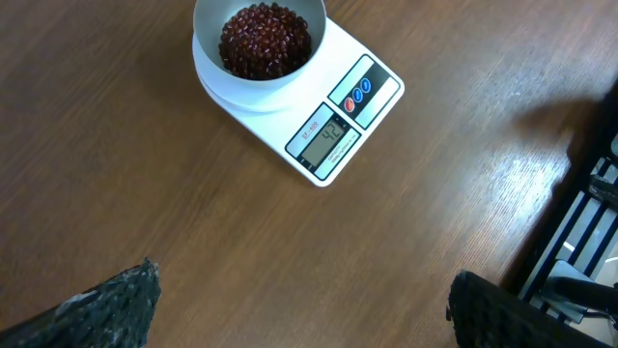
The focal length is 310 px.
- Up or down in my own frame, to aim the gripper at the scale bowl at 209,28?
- up
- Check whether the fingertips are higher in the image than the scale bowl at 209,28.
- no
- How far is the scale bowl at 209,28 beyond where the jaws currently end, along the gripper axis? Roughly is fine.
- 0.26 metres
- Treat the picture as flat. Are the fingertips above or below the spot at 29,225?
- below
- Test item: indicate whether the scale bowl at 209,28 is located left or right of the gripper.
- left
